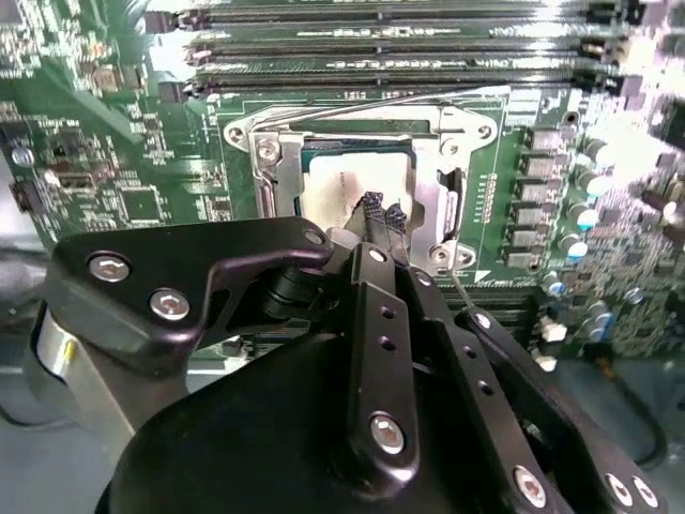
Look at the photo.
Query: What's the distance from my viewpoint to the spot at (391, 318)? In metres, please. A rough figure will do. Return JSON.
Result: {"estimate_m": 0.09}
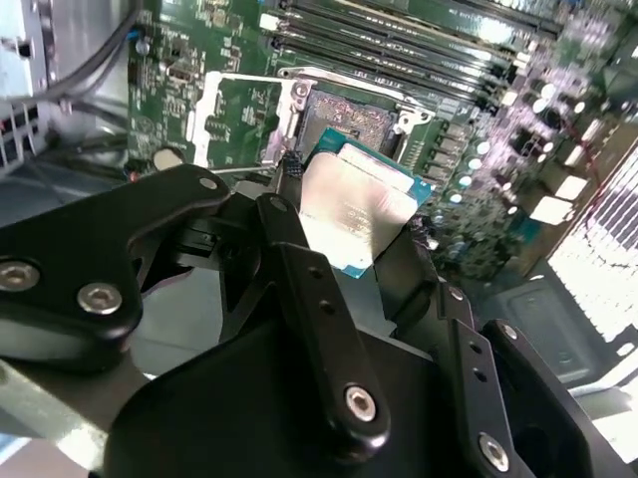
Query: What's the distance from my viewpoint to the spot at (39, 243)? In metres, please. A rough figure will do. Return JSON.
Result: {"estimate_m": 0.06}
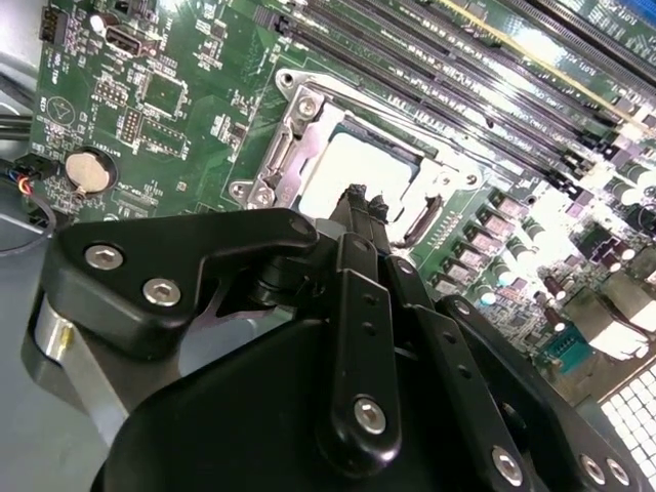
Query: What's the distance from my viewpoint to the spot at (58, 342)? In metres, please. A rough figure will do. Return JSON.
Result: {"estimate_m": 0.07}
